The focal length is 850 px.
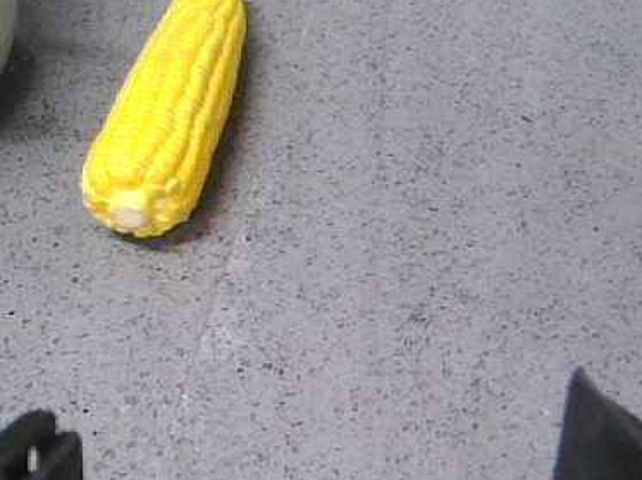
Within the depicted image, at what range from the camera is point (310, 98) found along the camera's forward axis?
0.43 metres

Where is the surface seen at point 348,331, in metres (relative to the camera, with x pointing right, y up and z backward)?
(0.011, -0.037, -0.340)

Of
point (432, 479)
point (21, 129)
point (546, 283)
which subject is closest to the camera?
point (432, 479)

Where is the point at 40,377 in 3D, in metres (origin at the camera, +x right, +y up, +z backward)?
(-0.109, -0.053, -0.328)

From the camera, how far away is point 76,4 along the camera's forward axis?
1.610ft

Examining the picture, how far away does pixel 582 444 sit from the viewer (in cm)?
10.5

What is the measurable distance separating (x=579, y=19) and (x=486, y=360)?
0.761ft

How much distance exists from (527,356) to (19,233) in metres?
0.22

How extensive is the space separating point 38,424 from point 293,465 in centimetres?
20.7

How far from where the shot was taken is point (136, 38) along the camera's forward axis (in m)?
0.47

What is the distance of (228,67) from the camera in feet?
1.31

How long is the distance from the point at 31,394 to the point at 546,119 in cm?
26.8

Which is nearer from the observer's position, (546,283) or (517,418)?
(517,418)

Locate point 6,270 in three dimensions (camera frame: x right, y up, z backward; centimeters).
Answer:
(-13.6, -1.3, -36.3)

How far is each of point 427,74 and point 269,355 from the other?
0.617 feet

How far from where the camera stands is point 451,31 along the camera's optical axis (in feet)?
1.53

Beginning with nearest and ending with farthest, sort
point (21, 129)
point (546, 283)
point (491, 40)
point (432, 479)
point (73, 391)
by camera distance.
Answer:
point (432, 479), point (73, 391), point (546, 283), point (21, 129), point (491, 40)

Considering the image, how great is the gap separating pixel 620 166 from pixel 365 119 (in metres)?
0.12

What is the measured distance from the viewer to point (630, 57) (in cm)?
44.8

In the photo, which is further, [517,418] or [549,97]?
[549,97]

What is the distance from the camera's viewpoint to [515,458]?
0.997 feet

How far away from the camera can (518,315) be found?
343mm

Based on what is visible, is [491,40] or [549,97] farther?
[491,40]
